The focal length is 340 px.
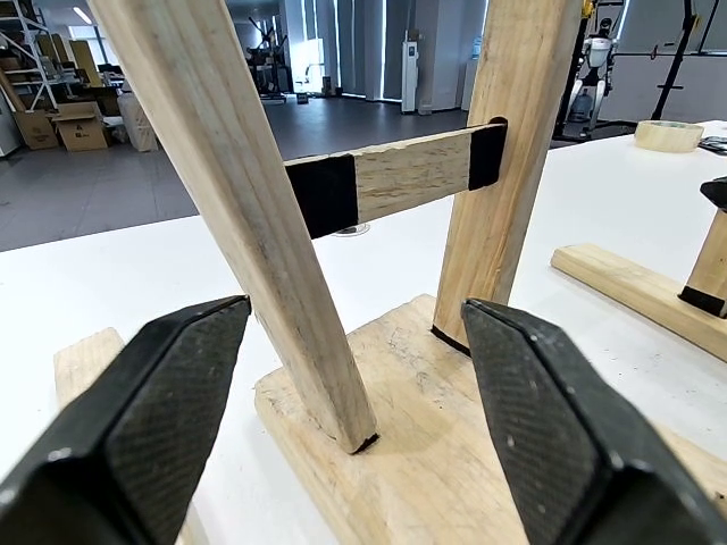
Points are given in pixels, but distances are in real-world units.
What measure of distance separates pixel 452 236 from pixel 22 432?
0.848 ft

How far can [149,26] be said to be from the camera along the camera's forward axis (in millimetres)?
64

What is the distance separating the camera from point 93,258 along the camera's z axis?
352mm

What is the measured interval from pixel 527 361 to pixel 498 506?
0.096 metres

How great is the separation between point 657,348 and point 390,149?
246 millimetres

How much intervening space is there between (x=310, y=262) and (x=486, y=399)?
6.2 centimetres

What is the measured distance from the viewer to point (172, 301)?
0.951ft

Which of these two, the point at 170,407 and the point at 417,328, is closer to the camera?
the point at 170,407

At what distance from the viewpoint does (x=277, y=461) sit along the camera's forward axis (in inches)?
6.88

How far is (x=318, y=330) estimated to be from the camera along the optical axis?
0.380 ft

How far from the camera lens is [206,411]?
0.074 m

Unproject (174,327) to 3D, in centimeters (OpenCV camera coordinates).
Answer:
(-3.8, 0.8, 6.9)

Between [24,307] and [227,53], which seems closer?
[227,53]

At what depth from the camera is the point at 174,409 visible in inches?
2.48

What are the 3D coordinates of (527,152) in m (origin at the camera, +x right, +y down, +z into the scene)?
(0.072, -0.061, 0.152)

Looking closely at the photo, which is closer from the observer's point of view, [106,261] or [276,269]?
[276,269]

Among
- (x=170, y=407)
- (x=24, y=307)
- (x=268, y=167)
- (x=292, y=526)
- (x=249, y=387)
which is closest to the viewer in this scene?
(x=170, y=407)

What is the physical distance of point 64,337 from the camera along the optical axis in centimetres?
25.3

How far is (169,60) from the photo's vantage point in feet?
0.219

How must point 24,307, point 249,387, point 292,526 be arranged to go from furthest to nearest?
point 24,307
point 249,387
point 292,526

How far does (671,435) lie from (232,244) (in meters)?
0.225

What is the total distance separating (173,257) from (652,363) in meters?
0.415

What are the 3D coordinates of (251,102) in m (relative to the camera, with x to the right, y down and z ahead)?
(-0.026, -0.044, 0.081)
